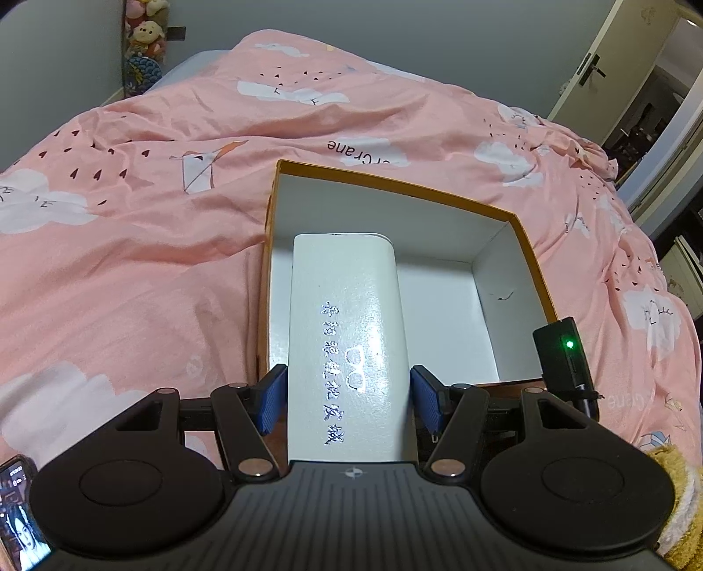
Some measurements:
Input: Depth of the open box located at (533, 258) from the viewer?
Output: 32.8 cm.
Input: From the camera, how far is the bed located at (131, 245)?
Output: 23.5 cm.
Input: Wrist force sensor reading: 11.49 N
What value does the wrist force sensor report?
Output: It reports 11.49 N.
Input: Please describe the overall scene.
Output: A black gripper with blue pads holds a white, rounded case bearing blue markings in front of a white-lined box with a brownish-yellow rim. Beneath them, pink bedding with white cloud shapes covers a bed. Plush toys are visible near the grey wall at the upper left, and there is a doorway at the upper right.
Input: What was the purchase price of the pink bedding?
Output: The photo cannot show its price.
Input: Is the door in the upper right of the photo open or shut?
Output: The door is open.
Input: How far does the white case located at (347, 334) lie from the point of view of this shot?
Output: 12.8 cm.
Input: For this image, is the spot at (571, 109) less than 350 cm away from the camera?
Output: Yes.
